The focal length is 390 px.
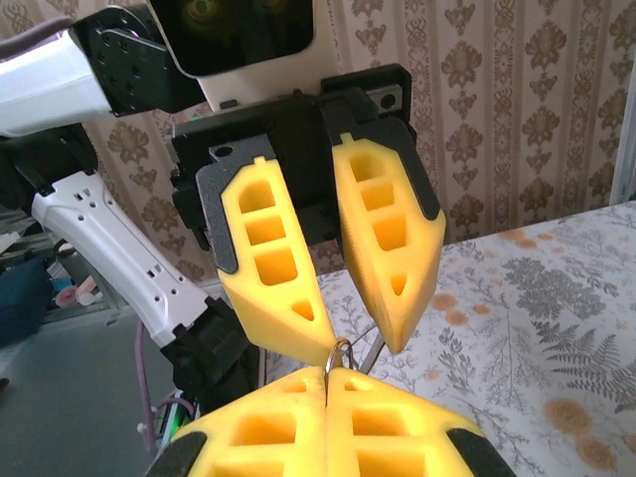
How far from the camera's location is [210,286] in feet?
2.457

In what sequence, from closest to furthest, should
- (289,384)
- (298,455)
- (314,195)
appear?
(298,455) < (289,384) < (314,195)

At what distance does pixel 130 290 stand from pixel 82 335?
16.03 inches

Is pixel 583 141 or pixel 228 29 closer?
pixel 228 29

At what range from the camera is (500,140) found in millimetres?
702

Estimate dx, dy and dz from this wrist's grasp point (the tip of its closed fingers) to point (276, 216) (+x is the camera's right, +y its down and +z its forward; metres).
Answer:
(-0.014, -0.042, 0.022)

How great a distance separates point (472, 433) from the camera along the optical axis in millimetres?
62

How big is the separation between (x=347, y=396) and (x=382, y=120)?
0.305 feet

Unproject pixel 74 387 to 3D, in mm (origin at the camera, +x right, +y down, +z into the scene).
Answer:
(-378, 228, 587)

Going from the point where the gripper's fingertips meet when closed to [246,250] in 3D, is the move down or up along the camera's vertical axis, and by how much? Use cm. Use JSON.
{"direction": "up", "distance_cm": 3.2}

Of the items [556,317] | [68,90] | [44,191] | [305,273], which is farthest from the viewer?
[556,317]

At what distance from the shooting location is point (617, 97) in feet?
2.248

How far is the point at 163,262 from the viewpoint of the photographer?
0.414 m

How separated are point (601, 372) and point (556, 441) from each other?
110 millimetres

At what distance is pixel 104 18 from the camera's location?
0.219 m

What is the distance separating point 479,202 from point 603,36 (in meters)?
0.330

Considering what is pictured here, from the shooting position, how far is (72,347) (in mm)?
674

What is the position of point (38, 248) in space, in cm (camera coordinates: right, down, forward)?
(-69.5, 2.6, 94.3)

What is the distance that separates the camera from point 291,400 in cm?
7.4

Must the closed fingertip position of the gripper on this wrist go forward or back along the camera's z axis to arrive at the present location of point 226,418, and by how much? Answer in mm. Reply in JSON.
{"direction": "back", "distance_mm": 25}

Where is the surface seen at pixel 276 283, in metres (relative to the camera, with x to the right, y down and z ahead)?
(-0.013, 0.014, 0.117)

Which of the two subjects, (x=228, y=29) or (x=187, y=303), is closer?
(x=228, y=29)

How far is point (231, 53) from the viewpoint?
126 mm

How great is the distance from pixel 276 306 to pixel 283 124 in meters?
0.069

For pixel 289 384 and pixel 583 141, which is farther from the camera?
pixel 583 141

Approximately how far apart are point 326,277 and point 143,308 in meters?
0.357

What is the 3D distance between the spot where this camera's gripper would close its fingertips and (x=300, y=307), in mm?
22
